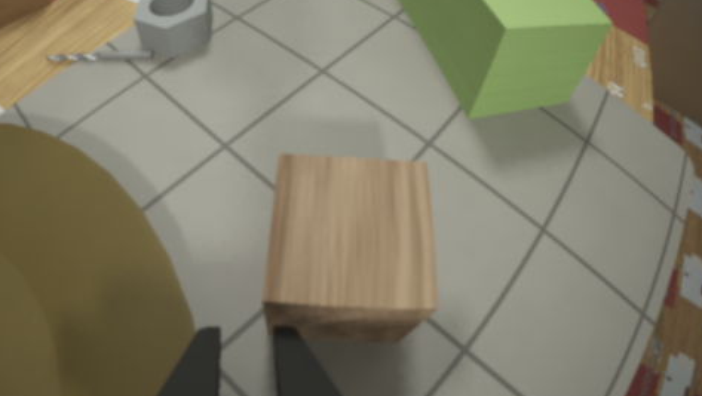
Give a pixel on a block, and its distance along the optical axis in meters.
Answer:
(351,248), 0.098 meters

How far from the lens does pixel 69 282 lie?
110 millimetres

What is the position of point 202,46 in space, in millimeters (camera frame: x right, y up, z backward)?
(-63, 66, -176)

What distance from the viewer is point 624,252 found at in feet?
0.490

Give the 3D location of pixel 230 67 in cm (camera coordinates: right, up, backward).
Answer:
(-4.9, 5.4, -17.1)

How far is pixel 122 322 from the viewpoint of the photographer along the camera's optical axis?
0.106 metres

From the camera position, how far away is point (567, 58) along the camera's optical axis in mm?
155

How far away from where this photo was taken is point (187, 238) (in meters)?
0.133

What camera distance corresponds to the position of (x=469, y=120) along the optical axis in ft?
0.560

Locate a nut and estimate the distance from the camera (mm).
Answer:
(175,28), 160 mm

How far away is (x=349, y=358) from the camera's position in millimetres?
122

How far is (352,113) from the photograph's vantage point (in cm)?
16.6
